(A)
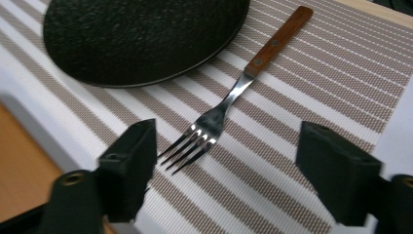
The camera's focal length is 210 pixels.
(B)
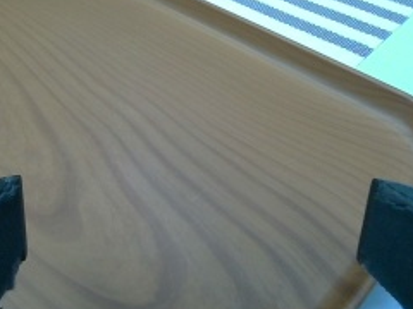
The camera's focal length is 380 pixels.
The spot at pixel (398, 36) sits 9.4 inches from the camera.
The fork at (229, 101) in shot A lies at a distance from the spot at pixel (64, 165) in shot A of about 5.8 inches.
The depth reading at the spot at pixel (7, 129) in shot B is 6.8 inches.
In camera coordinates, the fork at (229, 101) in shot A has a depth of 7.1 inches.
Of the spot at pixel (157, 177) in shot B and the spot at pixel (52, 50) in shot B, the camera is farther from the spot at pixel (52, 50) in shot B.
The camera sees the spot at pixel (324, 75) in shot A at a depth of 7.3 inches.
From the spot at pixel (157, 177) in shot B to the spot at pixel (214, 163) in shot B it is 1.0 inches.
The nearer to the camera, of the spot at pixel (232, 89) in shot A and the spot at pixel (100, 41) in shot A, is the spot at pixel (232, 89) in shot A.
